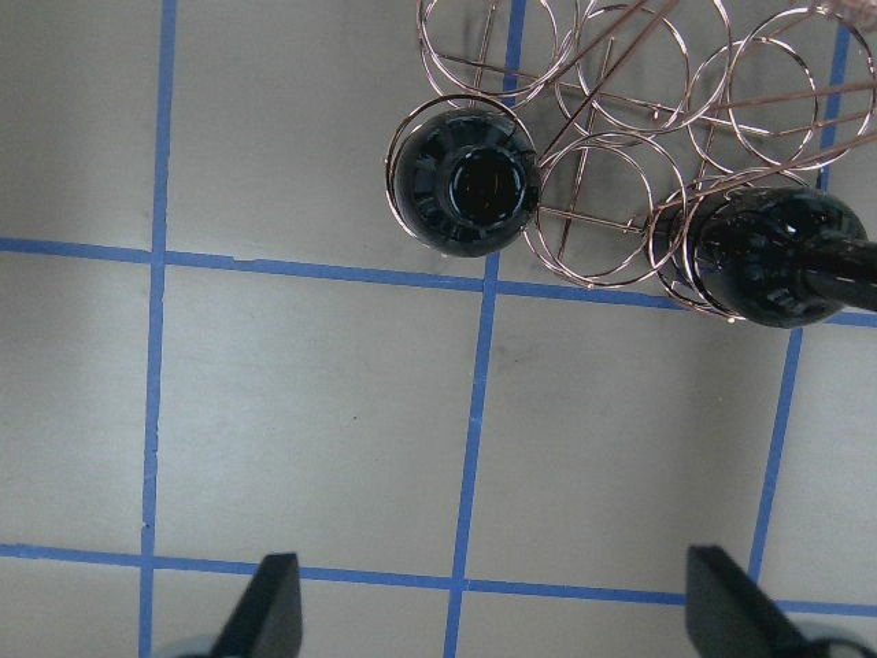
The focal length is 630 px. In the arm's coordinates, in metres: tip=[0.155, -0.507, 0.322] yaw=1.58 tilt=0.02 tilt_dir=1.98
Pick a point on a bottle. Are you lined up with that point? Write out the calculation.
Bottle: pixel (467, 174)
Where the gripper would land: (451, 370)
Offset right in the image ≈ -0.002 m
Offset up in the image ≈ 0.105 m
Image right, in the arm's axes = (cos(yaw), sin(yaw)) = (cos(1.58), sin(1.58)) = (-0.009, 1.000)
Image up, in the arm's axes = (-sin(yaw), cos(yaw)) = (-1.000, -0.009)
Move = offset right · image right + offset up · image up = -0.002 · (-0.009, 1.000) + 0.105 · (-1.000, -0.009) = (-0.105, -0.003) m
Target = tip + move = (0.155, -0.507) + (-0.105, -0.003) = (0.050, -0.510) m
Distance to move = √((-0.105)² + (-0.003)²) = 0.105 m
Lined up (within 0.02 m)? 0.105 ≥ 0.02, so no
